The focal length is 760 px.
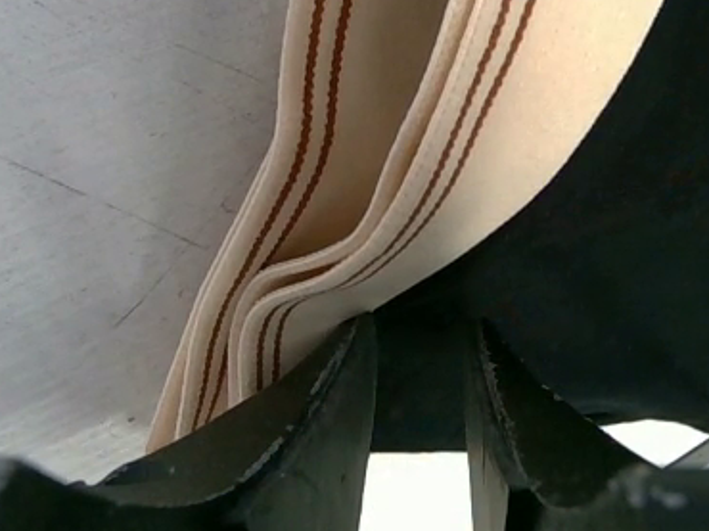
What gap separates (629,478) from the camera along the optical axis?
0.108 ft

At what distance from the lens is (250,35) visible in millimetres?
106

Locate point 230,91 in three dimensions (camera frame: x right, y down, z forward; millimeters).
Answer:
(-17, -25, 110)

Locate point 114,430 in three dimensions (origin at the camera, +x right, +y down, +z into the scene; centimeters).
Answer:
(-4.3, 3.0, 14.4)

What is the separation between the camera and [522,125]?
105mm

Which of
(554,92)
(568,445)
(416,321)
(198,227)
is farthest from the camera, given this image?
(416,321)

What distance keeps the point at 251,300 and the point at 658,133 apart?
0.298 ft

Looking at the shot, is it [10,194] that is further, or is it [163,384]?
[163,384]

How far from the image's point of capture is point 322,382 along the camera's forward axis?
106 millimetres

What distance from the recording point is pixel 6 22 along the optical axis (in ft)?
0.303

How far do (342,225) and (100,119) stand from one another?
0.040m

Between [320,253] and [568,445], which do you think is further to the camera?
[320,253]

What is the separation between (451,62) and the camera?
96mm

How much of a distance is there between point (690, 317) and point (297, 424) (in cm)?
15.2

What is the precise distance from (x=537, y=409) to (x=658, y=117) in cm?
8.4

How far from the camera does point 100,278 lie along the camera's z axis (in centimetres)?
12.2

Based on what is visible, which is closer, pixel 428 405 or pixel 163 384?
pixel 163 384

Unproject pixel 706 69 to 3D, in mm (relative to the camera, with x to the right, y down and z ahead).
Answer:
(72, -40, 146)

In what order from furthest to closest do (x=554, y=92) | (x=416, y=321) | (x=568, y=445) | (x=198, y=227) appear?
(x=416, y=321) > (x=198, y=227) > (x=554, y=92) > (x=568, y=445)

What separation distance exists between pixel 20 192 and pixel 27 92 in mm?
15

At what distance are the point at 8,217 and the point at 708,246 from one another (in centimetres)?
15.8

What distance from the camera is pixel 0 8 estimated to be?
0.091m

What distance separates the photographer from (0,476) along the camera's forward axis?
35 mm
